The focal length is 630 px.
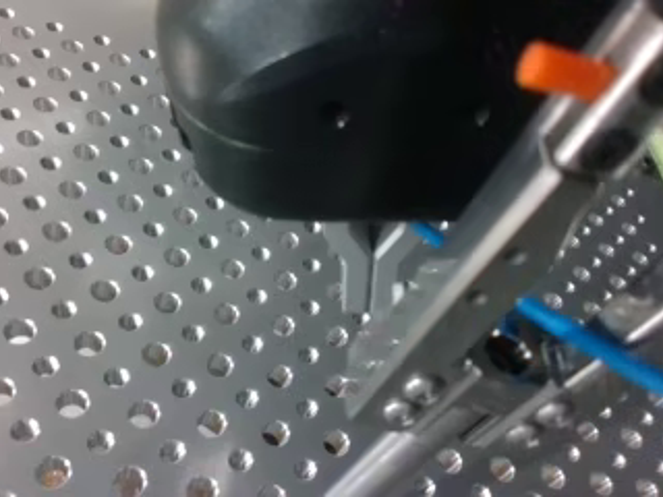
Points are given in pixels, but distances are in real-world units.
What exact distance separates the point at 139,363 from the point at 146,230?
0.054 metres

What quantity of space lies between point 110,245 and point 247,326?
0.183ft

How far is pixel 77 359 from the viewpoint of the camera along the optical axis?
0.188 m

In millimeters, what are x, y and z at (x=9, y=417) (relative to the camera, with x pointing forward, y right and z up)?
(171, -89, -46)

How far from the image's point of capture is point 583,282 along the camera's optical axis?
0.950ft

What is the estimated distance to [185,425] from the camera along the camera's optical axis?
18.6 cm

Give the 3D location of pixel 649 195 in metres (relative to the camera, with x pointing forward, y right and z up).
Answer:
(0.356, 0.177, 0.029)

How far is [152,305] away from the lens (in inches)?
8.18

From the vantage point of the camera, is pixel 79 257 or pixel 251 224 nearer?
pixel 79 257

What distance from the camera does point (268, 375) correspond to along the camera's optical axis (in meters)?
0.206

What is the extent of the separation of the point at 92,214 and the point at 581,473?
0.648 feet

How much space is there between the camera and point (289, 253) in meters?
0.242

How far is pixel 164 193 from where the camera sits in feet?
0.798

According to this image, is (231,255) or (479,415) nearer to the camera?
(479,415)

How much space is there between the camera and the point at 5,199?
0.214 metres

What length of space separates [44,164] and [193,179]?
5.4 centimetres
